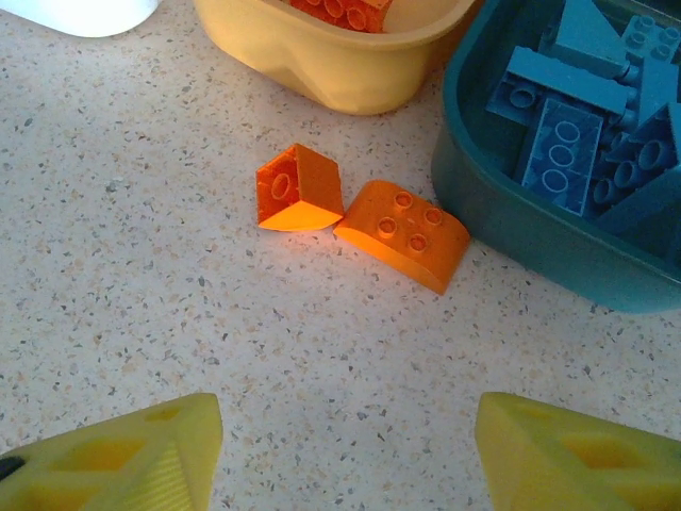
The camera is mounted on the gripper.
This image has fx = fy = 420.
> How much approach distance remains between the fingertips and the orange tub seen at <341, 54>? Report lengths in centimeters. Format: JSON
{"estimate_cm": 13.5}
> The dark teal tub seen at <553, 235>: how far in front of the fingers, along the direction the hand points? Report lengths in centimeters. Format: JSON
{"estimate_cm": 8.2}
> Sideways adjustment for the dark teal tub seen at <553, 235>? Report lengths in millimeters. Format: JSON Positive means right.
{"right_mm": 81}
